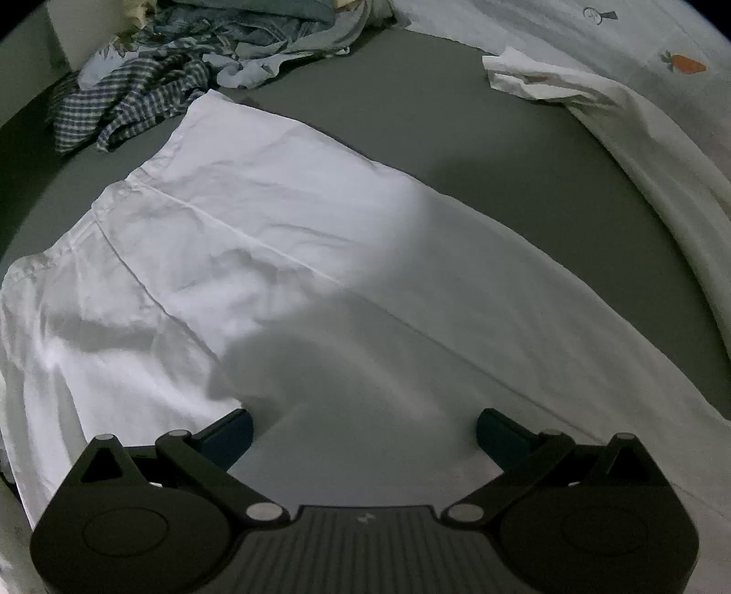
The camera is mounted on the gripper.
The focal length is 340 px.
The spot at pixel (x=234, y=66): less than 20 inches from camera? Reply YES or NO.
YES.
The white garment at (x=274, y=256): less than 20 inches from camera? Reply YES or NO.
YES.
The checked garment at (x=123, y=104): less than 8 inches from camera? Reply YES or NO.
NO.
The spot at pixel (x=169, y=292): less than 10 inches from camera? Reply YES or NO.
YES.
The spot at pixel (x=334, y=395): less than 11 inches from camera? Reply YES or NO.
YES.
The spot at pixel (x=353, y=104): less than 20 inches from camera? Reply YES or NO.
YES.
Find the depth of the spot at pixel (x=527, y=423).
5 inches.
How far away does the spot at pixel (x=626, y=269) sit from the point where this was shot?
7 inches.
